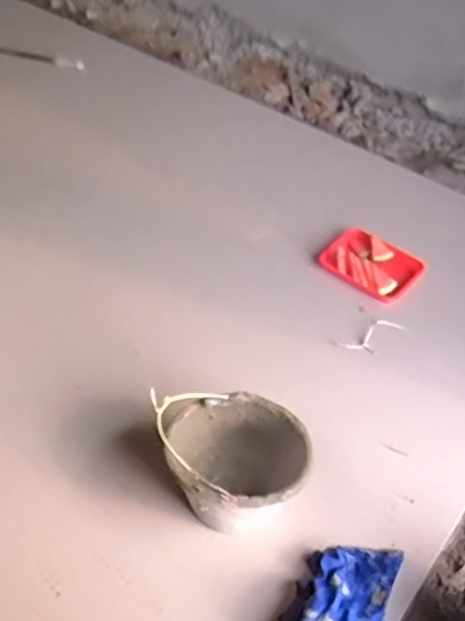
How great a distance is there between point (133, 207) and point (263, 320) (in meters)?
0.47

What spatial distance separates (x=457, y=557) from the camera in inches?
53.95

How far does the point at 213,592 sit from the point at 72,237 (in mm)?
1025

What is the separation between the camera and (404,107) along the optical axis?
8.011 ft

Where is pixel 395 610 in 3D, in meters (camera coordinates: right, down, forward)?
(0.314, 0.577, 1.282)

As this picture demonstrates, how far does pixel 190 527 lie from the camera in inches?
53.90

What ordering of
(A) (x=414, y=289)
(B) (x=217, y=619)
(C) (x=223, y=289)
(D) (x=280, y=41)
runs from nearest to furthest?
(B) (x=217, y=619) → (C) (x=223, y=289) → (A) (x=414, y=289) → (D) (x=280, y=41)

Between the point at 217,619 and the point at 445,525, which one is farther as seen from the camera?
the point at 445,525

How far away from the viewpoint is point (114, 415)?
1.59 meters

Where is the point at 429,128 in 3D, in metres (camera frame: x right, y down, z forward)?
(0.692, -0.636, 2.425)

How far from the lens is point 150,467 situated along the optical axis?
1.44 meters

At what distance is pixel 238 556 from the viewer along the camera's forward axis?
1.33 metres

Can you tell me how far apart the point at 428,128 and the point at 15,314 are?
1551mm

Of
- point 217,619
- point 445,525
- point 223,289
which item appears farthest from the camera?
point 223,289

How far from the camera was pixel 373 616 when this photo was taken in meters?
1.22

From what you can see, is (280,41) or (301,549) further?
(280,41)

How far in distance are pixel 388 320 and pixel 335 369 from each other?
201 mm

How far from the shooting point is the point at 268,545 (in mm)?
1351

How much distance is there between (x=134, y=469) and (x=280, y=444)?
0.32 metres

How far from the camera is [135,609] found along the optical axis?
48.78 inches

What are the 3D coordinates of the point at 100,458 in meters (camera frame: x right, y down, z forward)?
(-0.289, 0.325, 1.478)

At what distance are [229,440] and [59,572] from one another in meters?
0.42

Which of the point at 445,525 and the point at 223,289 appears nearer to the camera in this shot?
the point at 445,525
